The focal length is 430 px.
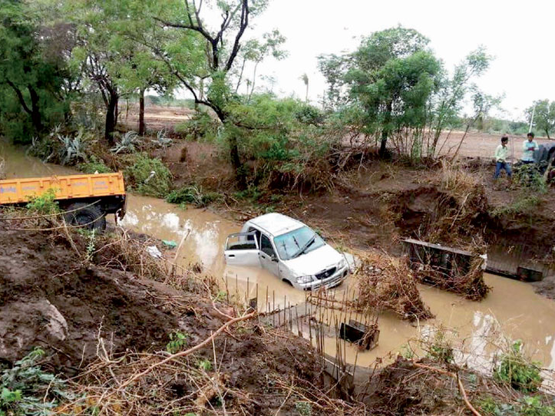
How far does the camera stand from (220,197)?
18190mm

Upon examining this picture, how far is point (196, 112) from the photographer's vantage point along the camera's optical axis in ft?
56.9

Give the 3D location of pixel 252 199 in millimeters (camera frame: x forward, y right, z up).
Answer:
(17751, -1040, 330)

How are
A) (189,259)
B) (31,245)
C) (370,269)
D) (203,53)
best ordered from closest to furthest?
1. (31,245)
2. (370,269)
3. (189,259)
4. (203,53)

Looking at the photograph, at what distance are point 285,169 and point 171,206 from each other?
5.36m

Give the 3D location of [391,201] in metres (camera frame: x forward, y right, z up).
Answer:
(14.54, 3.85, 0.22)

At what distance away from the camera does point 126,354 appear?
15.8 feet

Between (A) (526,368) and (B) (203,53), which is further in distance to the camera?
(B) (203,53)

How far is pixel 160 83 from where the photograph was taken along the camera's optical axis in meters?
19.6

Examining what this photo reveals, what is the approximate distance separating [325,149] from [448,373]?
12048 mm

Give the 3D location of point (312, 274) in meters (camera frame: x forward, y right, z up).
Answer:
(9.69, 0.79, -1.49)

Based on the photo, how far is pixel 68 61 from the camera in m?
22.5

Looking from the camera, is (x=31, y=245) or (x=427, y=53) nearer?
(x=31, y=245)

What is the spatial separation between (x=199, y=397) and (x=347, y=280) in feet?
21.9

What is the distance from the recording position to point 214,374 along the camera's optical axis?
4.83 m

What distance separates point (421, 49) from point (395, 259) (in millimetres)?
7969

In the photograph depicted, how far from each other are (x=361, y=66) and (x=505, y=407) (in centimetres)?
1363

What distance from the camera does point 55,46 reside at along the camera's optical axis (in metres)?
23.1

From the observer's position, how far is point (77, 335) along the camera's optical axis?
4.95m

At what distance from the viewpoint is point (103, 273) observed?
20.5ft

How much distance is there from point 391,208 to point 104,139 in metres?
18.2

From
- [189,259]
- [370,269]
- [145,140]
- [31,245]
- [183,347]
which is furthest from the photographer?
[145,140]
